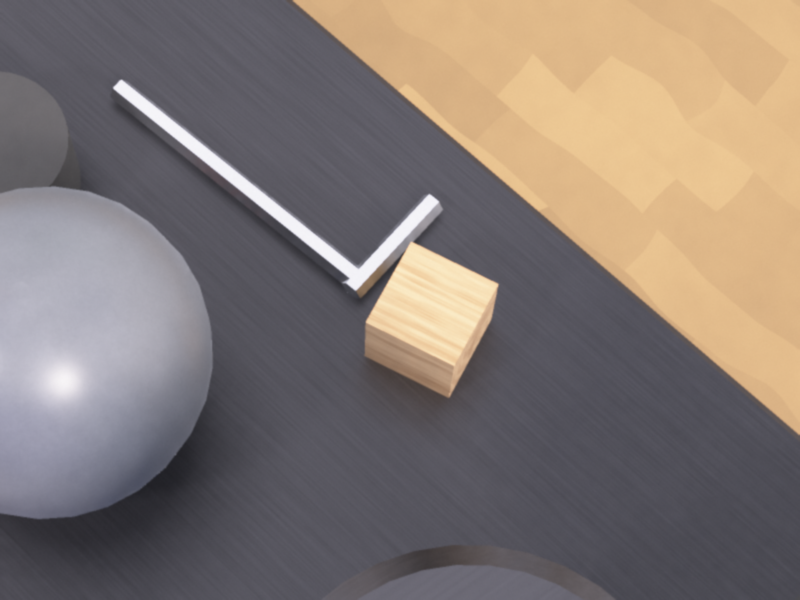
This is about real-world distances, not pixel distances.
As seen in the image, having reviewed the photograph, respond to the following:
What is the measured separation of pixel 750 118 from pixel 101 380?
3.810 feet

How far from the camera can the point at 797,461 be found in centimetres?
41.0

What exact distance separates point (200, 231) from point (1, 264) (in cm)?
8.1

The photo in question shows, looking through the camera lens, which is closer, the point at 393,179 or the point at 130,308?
the point at 130,308

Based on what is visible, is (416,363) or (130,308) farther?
(416,363)

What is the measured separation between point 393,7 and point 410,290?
1105 millimetres

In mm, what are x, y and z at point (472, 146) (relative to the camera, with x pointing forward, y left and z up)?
(1437, -55, 117)

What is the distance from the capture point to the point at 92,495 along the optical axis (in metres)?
0.363

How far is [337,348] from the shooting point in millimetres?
416

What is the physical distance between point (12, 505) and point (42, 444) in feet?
0.065

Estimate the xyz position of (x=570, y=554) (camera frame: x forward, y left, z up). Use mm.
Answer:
(401, -36, -54)

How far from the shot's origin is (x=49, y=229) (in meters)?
0.356

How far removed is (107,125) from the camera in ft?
1.427

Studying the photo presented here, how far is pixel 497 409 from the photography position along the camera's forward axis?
41.2 centimetres

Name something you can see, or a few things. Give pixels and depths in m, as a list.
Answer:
- block (429, 319): 0.397 m
- hex key (273, 209): 0.423 m

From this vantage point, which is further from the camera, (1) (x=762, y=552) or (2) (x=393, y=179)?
(2) (x=393, y=179)

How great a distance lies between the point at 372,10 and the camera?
4.852ft

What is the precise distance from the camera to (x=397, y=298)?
39.9cm
